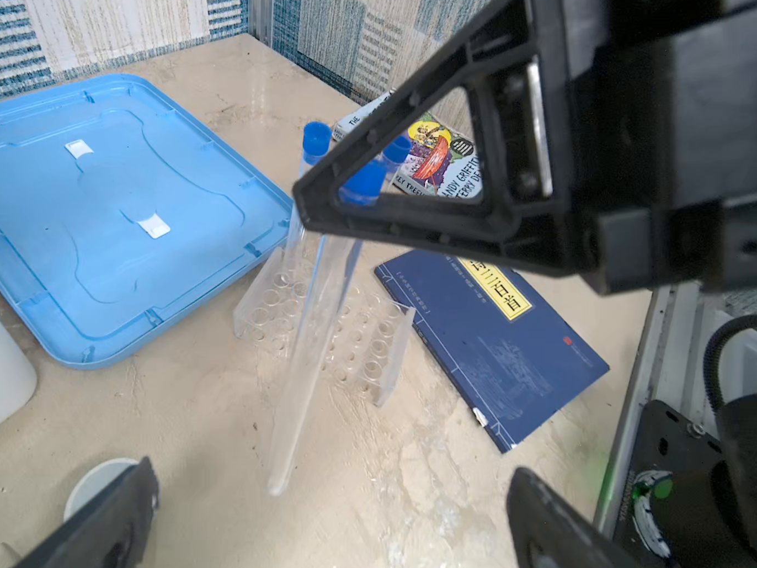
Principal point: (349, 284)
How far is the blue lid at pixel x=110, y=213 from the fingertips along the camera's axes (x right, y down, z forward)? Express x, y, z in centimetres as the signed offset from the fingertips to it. (-21.0, -10.7, 26.3)
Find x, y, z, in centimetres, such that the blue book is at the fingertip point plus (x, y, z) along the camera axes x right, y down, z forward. (16.8, 2.2, 23.4)
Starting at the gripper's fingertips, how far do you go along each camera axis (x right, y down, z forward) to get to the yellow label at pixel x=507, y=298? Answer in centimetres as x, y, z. (17.6, -3.1, 27.2)
